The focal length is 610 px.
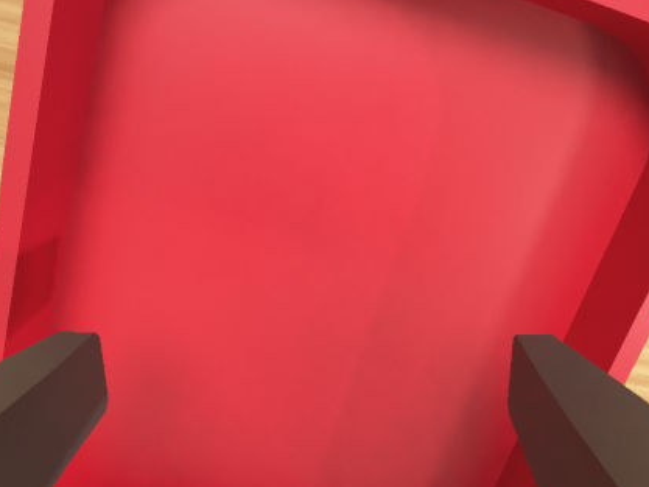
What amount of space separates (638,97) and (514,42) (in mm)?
31

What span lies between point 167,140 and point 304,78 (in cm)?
3.3

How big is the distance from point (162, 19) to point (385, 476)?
12.4 centimetres

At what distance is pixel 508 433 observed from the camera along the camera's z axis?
156 mm

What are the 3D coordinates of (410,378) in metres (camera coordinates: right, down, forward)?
(0.022, 0.034, 0.151)

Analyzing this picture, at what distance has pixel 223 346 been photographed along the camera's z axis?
0.15 meters

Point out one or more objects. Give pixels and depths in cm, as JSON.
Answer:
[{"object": "tray", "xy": [329, 240], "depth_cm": 14.1}]

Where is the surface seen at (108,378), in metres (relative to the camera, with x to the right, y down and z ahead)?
(-0.053, 0.034, 0.153)

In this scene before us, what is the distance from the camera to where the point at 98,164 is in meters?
0.14

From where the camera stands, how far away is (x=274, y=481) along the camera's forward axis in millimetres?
162

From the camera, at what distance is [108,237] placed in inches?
5.57

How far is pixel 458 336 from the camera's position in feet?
0.48

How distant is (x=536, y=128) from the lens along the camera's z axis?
0.13m

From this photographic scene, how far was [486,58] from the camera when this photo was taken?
0.13 m
